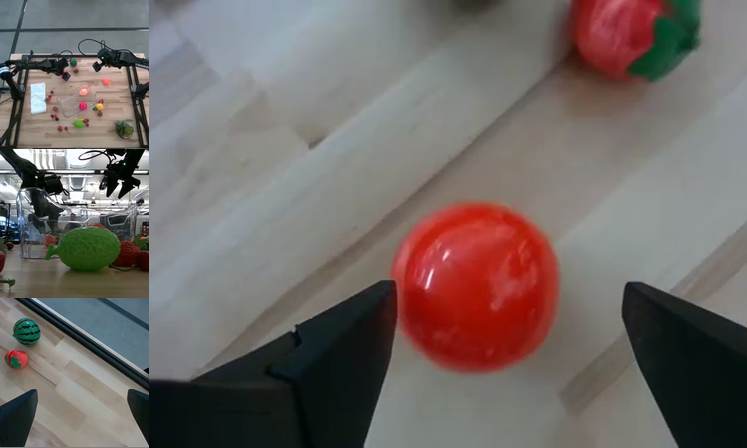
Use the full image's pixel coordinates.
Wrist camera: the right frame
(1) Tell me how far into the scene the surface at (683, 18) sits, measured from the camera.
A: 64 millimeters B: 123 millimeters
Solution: B
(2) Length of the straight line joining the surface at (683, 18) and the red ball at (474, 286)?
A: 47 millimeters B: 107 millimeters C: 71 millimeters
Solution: B
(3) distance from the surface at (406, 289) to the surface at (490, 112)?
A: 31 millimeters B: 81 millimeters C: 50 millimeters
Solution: B
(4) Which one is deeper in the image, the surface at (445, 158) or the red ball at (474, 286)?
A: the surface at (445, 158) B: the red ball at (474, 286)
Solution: A
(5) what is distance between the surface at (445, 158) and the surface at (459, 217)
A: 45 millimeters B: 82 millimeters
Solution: A
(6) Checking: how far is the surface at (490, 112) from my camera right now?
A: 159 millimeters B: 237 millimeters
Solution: A
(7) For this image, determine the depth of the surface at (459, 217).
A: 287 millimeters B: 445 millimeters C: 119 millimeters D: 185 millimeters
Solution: C
